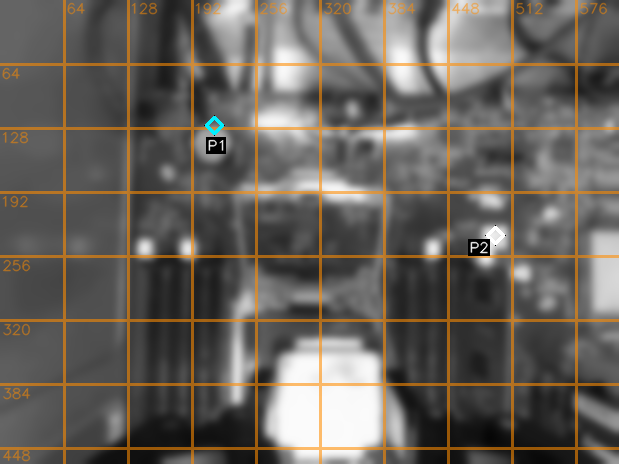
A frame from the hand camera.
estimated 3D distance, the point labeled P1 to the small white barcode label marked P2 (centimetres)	15.4
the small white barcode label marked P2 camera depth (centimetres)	19.5
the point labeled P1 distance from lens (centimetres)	19.4
